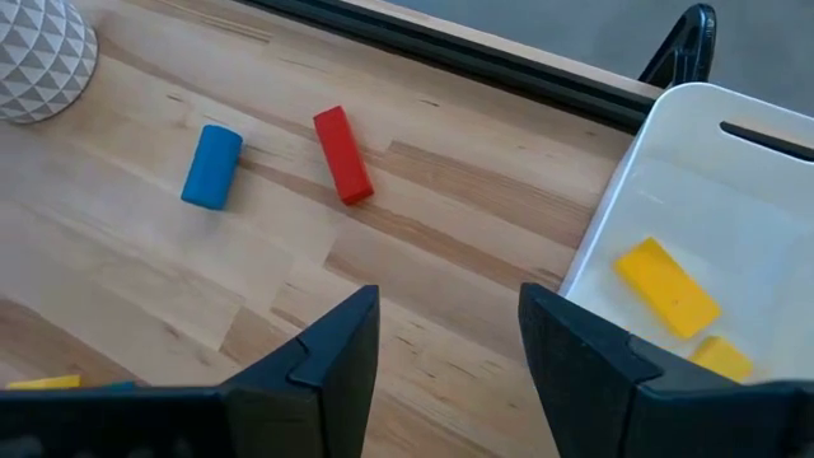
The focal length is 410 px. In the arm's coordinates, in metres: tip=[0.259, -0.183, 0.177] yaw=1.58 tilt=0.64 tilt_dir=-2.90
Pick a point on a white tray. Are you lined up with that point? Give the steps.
White tray: pixel (714, 202)
Going straight down, the gripper lands at: (475, 326)
Error right in the picture ≈ 0.170 m
Error up in the picture ≈ 0.083 m
Picture right, in the arm's axes = (cos(yaw), sin(yaw)) = (cos(1.58), sin(1.58)) = (-0.009, 1.000)
Picture up, in the arm's axes = (-sin(yaw), cos(yaw)) = (-1.000, -0.009)
Move = error right · picture right + error up · picture up = 0.170 · (-0.009, 1.000) + 0.083 · (-1.000, -0.009) = (-0.085, 0.169) m
Goal = tip + move = (0.259, -0.183) + (-0.085, 0.169) = (0.174, -0.014) m
Distance to move = √((-0.085)² + 0.169²) = 0.189 m
Lined up (within 0.02 m)? 0.189 ≥ 0.02, so no
